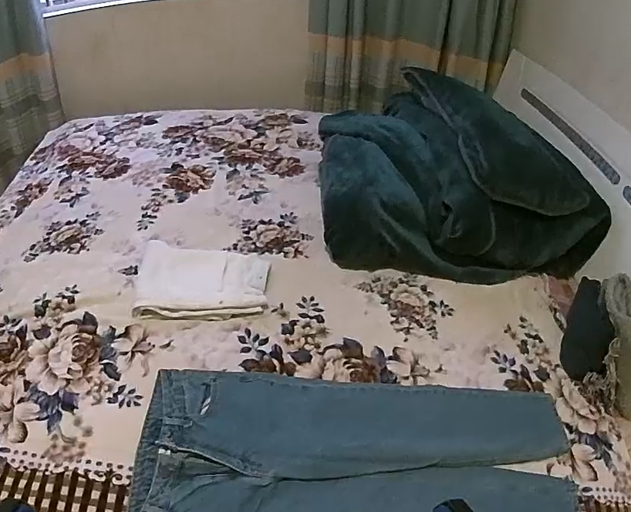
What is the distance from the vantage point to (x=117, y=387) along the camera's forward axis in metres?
0.817

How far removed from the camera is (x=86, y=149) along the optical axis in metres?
1.580

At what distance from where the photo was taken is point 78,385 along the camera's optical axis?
2.650 ft

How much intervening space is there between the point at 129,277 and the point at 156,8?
1.369m

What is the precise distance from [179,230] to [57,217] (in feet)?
1.284

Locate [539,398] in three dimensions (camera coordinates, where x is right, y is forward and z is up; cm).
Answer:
(50.9, 93.4, -28.2)

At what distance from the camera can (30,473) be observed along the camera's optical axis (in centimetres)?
64.5

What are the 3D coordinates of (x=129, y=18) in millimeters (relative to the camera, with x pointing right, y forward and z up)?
(-736, 1781, 1091)

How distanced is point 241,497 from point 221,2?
6.143 ft

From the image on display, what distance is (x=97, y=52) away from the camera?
185.1 centimetres

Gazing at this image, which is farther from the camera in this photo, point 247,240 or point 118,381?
point 247,240

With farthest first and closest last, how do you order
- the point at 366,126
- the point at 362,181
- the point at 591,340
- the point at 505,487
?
the point at 366,126 > the point at 362,181 > the point at 591,340 > the point at 505,487

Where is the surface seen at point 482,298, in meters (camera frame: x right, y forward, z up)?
(0.429, 1.157, -0.092)

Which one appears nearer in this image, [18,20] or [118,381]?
[118,381]

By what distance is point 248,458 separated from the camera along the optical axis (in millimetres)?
734

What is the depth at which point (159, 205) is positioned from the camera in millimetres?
1308

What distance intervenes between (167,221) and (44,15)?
54.18 inches

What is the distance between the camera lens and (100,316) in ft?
3.116

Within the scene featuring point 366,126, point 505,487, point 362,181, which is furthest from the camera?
point 366,126

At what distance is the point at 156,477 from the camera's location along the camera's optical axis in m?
0.677

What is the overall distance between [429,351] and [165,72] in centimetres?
168.0

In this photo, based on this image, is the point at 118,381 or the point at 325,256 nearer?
the point at 118,381

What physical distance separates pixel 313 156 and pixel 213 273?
69.4cm
